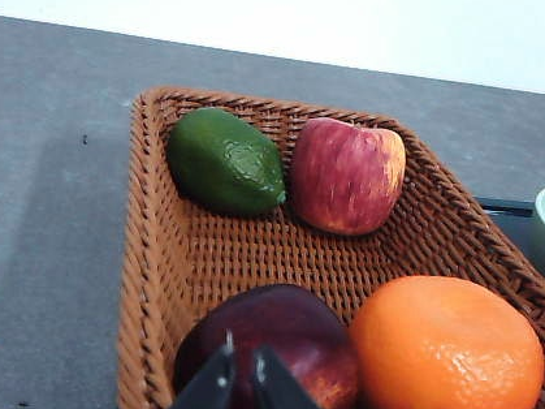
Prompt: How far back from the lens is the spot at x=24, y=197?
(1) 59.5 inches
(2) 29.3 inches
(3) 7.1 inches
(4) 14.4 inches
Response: (4) 14.4 inches

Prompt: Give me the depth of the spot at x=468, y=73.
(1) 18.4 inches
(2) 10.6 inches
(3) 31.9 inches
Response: (3) 31.9 inches

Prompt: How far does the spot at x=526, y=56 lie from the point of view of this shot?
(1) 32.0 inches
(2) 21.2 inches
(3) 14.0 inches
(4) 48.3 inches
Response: (1) 32.0 inches

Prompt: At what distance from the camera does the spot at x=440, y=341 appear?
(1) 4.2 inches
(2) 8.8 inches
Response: (2) 8.8 inches

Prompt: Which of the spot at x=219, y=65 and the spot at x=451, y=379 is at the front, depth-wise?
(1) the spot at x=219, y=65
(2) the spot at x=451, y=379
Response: (2) the spot at x=451, y=379

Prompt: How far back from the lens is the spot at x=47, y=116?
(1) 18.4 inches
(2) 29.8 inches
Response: (1) 18.4 inches

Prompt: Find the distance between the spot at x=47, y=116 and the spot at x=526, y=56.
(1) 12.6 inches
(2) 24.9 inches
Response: (2) 24.9 inches

